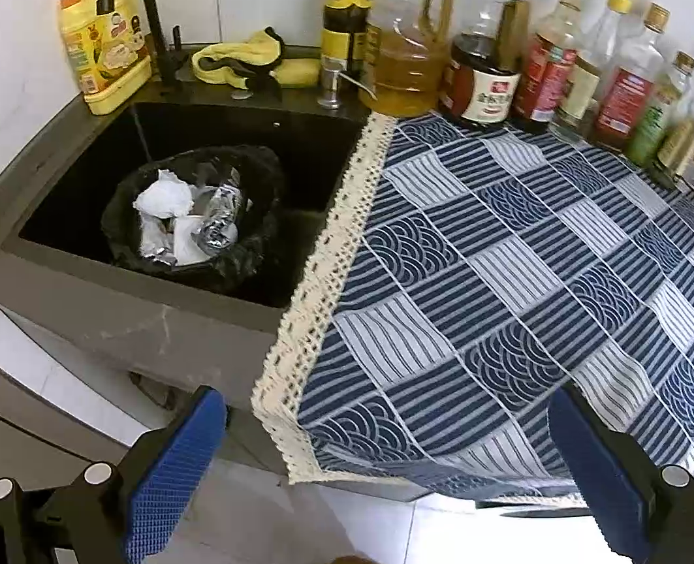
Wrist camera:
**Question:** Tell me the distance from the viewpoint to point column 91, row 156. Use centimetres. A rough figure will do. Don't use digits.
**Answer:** Fifty centimetres.

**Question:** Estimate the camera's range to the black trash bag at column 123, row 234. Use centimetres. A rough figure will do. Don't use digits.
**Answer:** Forty-seven centimetres.

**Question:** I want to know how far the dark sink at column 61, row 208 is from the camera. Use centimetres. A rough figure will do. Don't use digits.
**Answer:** Forty-seven centimetres.

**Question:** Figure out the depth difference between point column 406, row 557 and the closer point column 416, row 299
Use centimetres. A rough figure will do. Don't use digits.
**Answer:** Fifty-six centimetres.

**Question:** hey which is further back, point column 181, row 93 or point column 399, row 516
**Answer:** Point column 399, row 516.

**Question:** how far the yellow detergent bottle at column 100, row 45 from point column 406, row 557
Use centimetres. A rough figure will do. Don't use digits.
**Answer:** One hundred thirty-one centimetres.

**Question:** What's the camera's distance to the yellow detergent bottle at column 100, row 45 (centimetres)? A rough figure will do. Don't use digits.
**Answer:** Forty-five centimetres.

